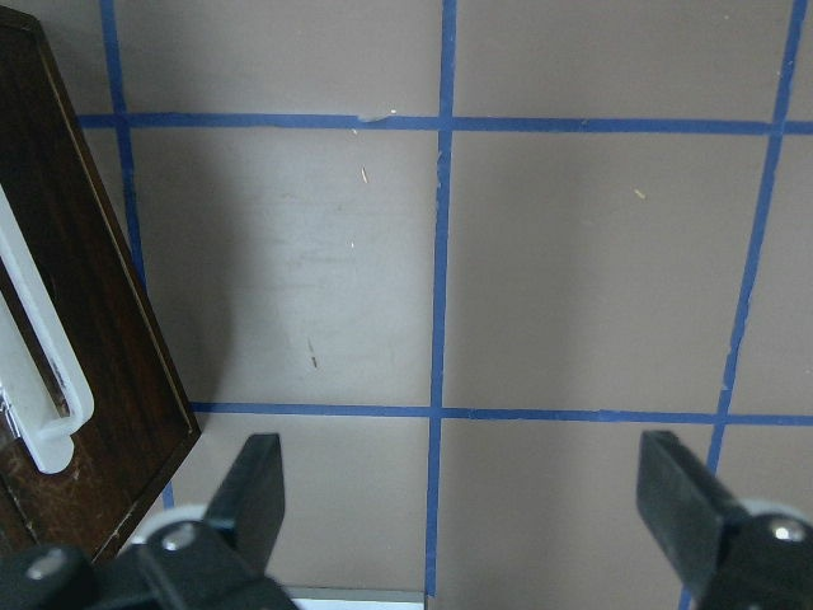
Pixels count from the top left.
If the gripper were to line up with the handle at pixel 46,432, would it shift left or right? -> Left.
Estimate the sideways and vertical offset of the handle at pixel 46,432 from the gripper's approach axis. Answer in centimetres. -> Left: 21.7 cm, down: 6.5 cm.
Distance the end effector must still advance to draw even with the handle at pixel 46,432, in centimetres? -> 14.9 cm.
